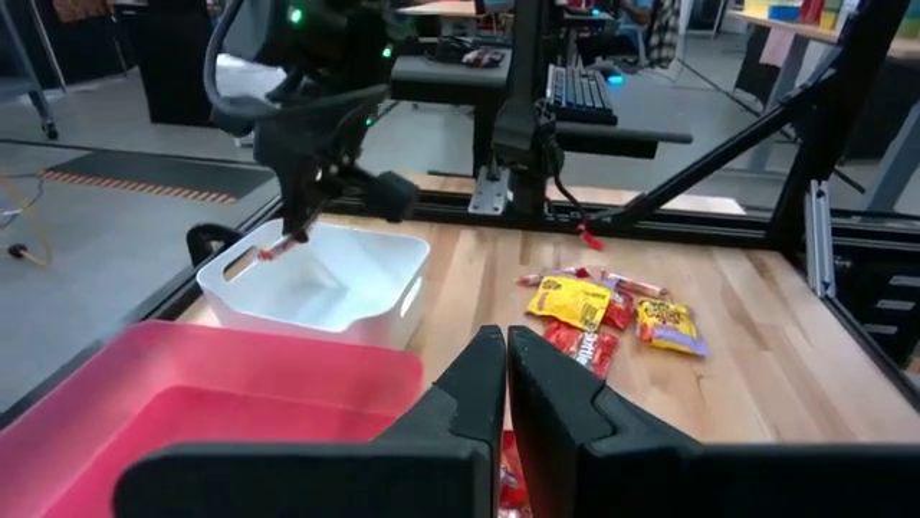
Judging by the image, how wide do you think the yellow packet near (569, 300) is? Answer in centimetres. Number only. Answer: 7.6
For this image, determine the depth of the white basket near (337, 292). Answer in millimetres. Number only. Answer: 534
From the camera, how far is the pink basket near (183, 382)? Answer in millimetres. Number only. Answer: 413
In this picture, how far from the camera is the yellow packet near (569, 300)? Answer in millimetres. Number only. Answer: 521
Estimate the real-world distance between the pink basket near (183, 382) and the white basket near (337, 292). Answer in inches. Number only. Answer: 6.9
